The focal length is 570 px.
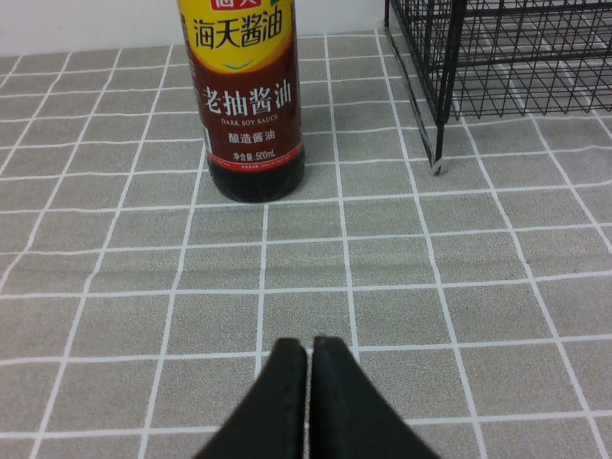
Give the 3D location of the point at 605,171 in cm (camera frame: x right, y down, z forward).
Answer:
(19.4, -3.8, 37.8)

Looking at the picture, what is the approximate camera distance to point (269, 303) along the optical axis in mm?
306

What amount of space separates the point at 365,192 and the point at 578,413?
179 millimetres

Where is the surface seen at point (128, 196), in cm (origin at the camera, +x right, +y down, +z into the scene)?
(-11.8, -2.2, 38.1)

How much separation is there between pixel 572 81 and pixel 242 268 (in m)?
0.318

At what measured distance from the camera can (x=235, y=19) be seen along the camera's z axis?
28.4 cm

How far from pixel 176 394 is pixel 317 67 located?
335 mm

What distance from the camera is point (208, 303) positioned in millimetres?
308

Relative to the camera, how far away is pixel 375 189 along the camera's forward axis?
377mm

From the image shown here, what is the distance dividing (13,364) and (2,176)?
0.175 meters

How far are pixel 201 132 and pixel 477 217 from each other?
0.214 meters

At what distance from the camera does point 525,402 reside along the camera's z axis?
0.842 ft

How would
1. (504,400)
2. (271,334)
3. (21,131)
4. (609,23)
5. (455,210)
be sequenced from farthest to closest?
(609,23), (21,131), (455,210), (271,334), (504,400)

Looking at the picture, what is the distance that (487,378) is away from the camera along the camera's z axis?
0.874 feet

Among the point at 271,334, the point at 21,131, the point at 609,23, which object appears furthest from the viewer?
the point at 609,23

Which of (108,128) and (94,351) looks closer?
(94,351)

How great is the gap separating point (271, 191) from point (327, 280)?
0.079 meters

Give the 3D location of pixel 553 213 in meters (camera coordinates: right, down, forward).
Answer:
(0.148, -0.009, 0.350)

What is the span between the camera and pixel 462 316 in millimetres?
294

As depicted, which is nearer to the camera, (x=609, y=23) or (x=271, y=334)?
(x=271, y=334)

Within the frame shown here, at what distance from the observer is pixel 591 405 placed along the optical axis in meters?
0.254

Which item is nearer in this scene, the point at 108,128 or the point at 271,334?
the point at 271,334

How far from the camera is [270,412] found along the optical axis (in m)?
0.085
